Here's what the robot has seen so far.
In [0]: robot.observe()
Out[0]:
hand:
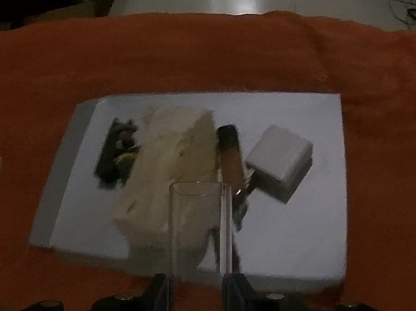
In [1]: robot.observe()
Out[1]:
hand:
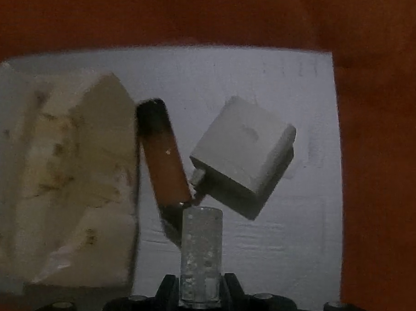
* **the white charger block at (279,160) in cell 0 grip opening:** 67 millimetres.
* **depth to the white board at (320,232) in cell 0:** 356 millimetres.
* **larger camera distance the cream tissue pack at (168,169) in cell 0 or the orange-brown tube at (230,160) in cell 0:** The orange-brown tube.
